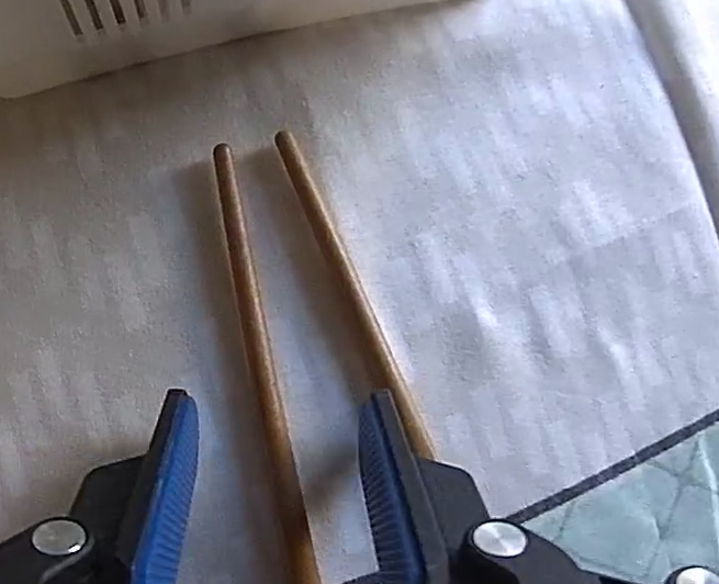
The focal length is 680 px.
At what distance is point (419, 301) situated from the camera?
14.5 centimetres

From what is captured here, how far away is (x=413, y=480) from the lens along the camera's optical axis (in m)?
0.095

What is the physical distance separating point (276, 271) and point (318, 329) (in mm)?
15

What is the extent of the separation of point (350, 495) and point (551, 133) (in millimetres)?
96

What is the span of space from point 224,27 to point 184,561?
115 millimetres

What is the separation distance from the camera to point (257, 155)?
14.5 cm

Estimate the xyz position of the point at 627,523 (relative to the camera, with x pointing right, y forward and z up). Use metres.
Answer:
(0.063, 0.142, -0.054)

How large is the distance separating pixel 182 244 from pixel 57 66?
0.049m

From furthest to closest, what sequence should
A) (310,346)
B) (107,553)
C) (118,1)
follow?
(310,346) > (118,1) > (107,553)

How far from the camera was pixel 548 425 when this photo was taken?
143mm

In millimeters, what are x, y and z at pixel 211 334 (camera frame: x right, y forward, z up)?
(-30, 137, -9)

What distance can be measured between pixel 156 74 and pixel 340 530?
10.9cm

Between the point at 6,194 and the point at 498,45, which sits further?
the point at 498,45

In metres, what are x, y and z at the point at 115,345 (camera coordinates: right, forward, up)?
(-0.050, 0.134, -0.011)

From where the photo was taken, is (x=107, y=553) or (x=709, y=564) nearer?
(x=107, y=553)

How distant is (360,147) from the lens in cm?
14.9

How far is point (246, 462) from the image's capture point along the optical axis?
0.133m

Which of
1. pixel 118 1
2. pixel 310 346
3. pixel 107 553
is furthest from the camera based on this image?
pixel 310 346

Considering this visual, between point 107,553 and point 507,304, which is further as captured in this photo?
point 507,304

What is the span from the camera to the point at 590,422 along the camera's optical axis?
145 millimetres

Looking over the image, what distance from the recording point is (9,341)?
5.12 inches

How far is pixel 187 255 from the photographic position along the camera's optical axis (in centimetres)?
13.9

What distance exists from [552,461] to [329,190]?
0.254ft
